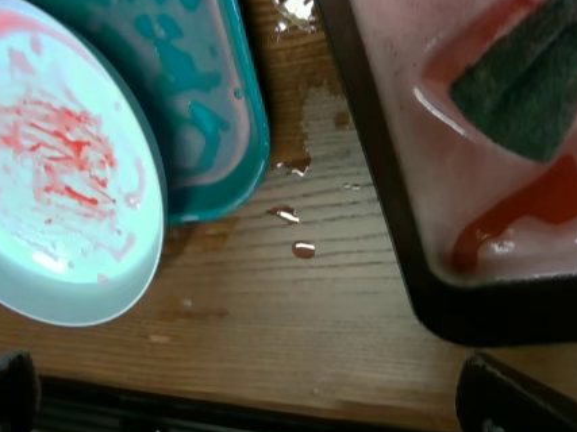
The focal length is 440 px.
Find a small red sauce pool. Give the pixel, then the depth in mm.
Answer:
(526, 208), 194 mm

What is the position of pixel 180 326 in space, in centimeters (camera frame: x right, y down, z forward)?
(-7.3, 7.4, 28.9)

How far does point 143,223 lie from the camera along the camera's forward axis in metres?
0.231

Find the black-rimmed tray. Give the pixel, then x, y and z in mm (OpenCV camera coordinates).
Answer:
[573, 308], at (118, 39, 195)

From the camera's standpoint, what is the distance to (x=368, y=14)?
0.549 feet

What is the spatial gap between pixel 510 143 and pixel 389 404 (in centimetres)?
18.5

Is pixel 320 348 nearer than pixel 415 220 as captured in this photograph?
No

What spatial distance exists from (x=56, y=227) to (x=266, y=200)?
130 millimetres

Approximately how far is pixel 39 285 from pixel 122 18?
176 millimetres

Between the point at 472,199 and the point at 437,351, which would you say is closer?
the point at 472,199

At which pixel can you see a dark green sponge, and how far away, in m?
(547,65), 0.145 m

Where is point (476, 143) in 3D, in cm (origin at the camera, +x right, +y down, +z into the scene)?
(7.5, -2.9, 18.4)

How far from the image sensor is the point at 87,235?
24.6 centimetres

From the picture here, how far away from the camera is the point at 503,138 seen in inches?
6.19

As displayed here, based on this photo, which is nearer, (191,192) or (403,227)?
(403,227)

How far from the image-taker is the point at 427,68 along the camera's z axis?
0.567ft

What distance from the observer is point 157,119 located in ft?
0.702

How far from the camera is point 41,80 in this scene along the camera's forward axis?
0.206m

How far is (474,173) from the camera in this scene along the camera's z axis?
0.191 meters

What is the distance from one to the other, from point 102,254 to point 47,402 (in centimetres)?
20.7
